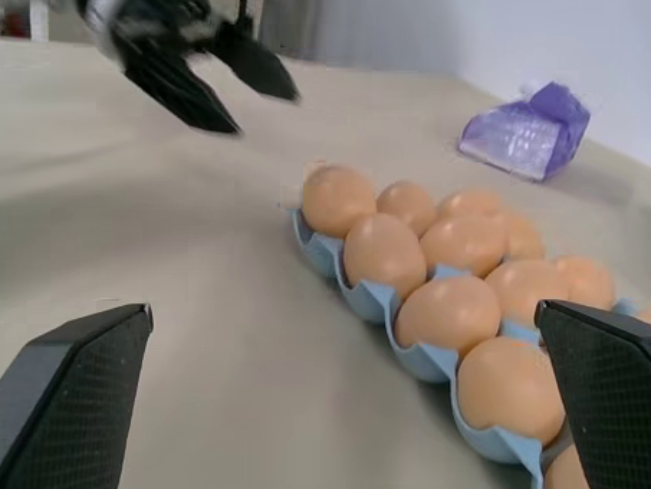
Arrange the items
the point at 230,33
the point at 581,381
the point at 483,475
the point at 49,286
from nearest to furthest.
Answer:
the point at 581,381, the point at 483,475, the point at 49,286, the point at 230,33

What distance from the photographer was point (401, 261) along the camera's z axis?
27.4cm

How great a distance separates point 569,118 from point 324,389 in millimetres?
462

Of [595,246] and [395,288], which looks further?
[595,246]

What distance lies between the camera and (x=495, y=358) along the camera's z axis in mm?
220

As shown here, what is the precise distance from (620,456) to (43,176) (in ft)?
1.208

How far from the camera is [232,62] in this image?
360mm

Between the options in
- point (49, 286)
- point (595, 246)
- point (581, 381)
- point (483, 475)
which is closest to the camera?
point (581, 381)

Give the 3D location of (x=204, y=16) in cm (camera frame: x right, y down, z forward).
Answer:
(-7.0, -13.2, 33.6)

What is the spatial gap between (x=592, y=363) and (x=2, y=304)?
248 mm

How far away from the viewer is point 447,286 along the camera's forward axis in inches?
9.85

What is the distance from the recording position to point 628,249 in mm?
469

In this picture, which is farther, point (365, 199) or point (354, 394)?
point (365, 199)

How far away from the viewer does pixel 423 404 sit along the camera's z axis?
0.817 feet

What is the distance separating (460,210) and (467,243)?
0.190 feet

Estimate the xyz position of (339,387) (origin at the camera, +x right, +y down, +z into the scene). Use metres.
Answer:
(0.006, 0.063, 0.247)

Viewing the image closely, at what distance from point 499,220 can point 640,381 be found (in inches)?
10.55

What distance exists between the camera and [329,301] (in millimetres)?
307

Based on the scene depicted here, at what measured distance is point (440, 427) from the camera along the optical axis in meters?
0.237

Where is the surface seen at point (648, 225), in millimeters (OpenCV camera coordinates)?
(303, -18, 534)

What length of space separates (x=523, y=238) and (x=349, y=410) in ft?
0.503

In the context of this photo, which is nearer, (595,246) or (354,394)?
(354,394)

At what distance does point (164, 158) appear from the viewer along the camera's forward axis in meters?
0.423
